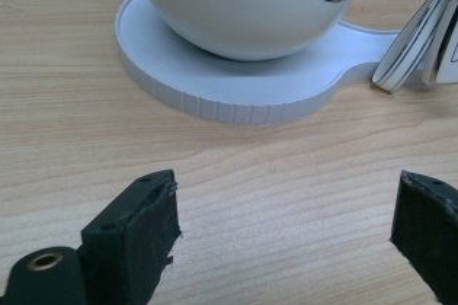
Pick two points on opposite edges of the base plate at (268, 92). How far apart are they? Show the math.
True span ≈ 16.5 cm
Opposite edges: (122, 53), (356, 80)
Apparent span = √((356 − 122)² + (80 − 53)²) = 236 px
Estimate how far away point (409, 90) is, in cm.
24.6
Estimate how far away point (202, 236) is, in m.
0.15
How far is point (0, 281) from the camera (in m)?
0.12
